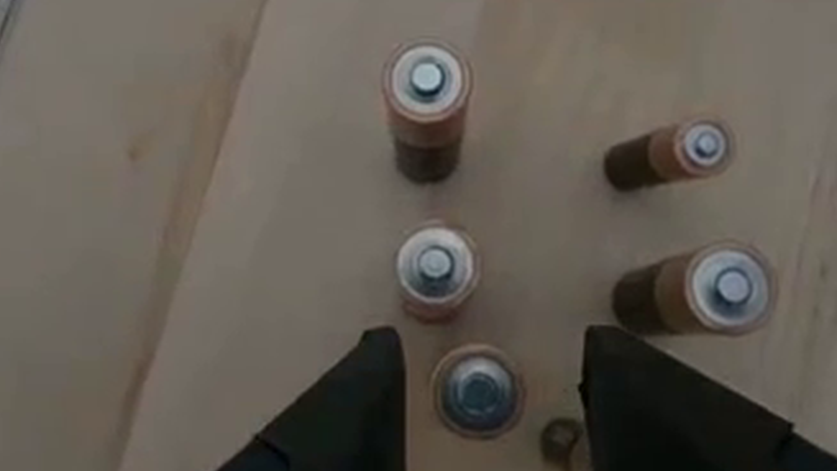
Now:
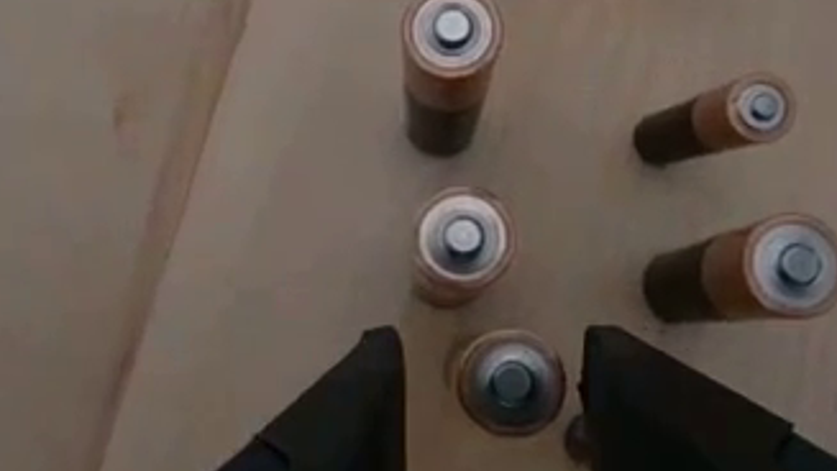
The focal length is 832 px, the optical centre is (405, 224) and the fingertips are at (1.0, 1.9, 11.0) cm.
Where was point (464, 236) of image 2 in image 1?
[435, 264]
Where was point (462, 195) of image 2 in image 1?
[434, 227]
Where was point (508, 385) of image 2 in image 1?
[475, 394]
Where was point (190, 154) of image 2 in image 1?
[199, 183]
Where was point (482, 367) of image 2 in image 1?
[453, 378]
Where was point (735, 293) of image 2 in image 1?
[681, 310]
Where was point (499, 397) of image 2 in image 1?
[468, 405]
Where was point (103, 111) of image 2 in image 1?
[119, 148]
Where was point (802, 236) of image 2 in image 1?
[737, 261]
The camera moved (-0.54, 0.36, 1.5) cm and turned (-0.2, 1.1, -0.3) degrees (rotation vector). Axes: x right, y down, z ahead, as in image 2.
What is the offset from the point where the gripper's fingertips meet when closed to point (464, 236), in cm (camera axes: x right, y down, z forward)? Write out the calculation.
Match in image 1: (435, 264)
Lens distortion: small
Corrected for the turn = (435, 264) rotated by (0.2, -1.1, 0.3) degrees = (419, 261)
Shift in x = 419 - 464 = -45 px
Pixels from centre = 419 - 405 = 14 px
Depth = (focal length · move right - pixels from centre · move ahead) / shift = (832 · (-0.54) - 14 · 1.5) / (-45) = (-449.28 - 21) / (-45) = -470.28 / (-45) = 10.5 cm
Right of the camera = (x - centre x) · depth / focal length = (464 - 405) · 10.5 / 832 = 0.7 cm
Down from the camera = (y - centre y) · depth / focal length = (236 - 224) · 10.5 / 832 = 0.2 cm
Offset = (right, down, depth) - fingertips = (0.7, 0.2, 10.5) - (1.0, 1.9, 11.0) = (-0.3, -1.7, -0.5) cm
Is that point where the fingertips would close? no
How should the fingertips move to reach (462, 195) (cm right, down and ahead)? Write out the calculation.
Match in image 1: (434, 227)
Lens distortion: small
Corrected for the turn = (434, 227) rotated by (0.2, -1.1, 0.3) degrees = (418, 224)
Shift in x = 418 - 462 = -44 px
Pixels from centre = 418 - 405 = 13 px
Depth = (focal length · move right - pixels from centre · move ahead) / shift = (832 · (-0.54) - 13 · 1.5) / (-44) = (-449.28 - 19.5) / (-44) = -468.78 / (-44) = 10.7 cm
Right of the camera = (x - centre x) · depth / focal length = (462 - 405) · 10.7 / 832 = 0.7 cm
Down from the camera = (y - centre y) · depth / focal length = (195 - 224) · 10.7 / 832 = -0.4 cm
Offset = (right, down, depth) - fingertips = (0.7, -0.4, 10.7) - (1.0, 1.9, 11.0) = (-0.3, -2.3, -0.3) cm
Is that point where the fingertips would close? no
